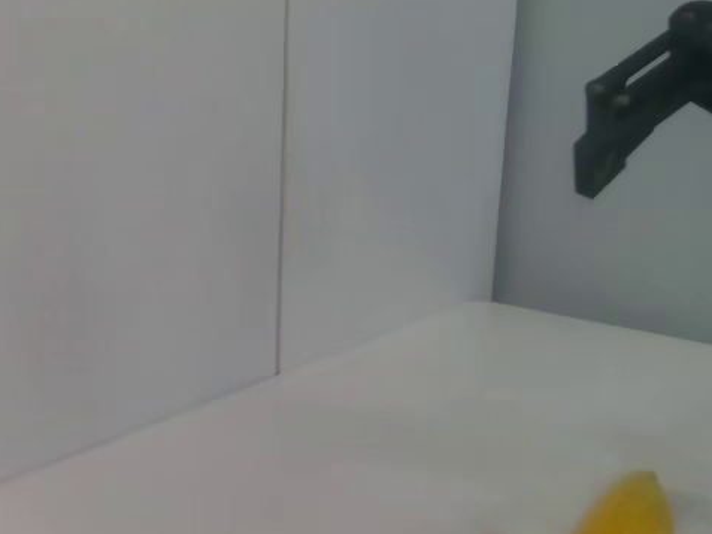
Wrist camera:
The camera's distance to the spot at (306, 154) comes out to 0.654 metres.
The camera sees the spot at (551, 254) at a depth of 0.928 metres.
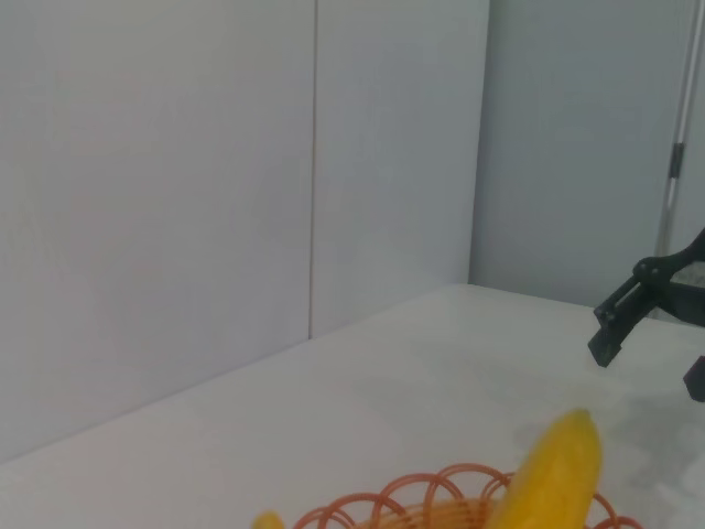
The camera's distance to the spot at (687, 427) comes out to 0.515 metres.
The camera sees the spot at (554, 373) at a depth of 0.615 metres.
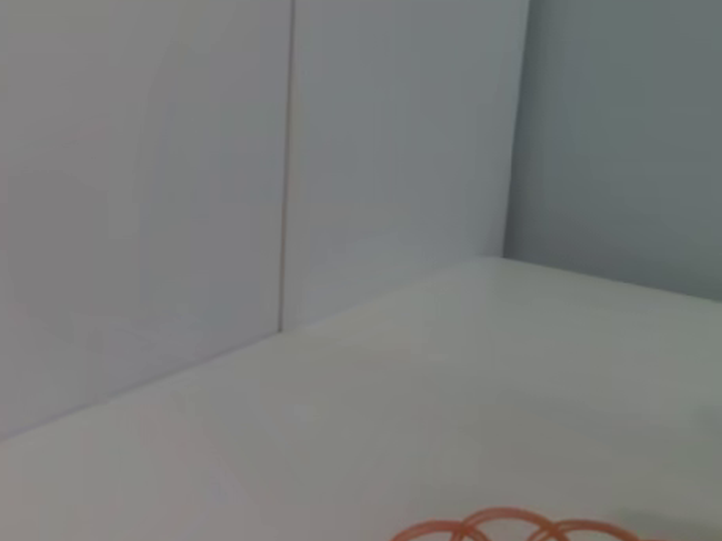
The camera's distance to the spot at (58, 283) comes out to 0.508 metres.
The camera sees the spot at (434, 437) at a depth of 0.541 metres.
